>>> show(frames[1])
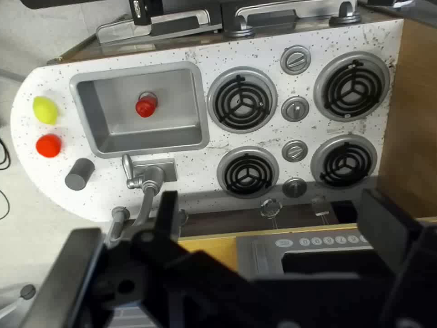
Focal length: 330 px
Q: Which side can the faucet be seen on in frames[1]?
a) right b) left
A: b)
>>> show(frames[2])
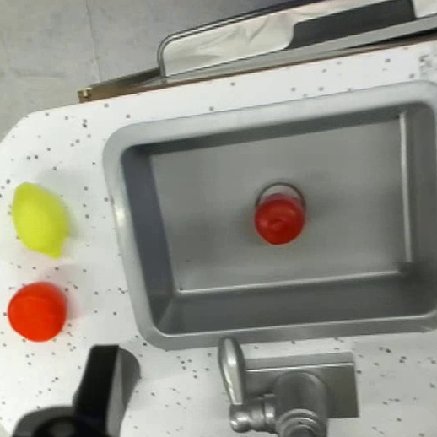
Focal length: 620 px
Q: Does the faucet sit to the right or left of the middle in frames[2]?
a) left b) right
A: b)
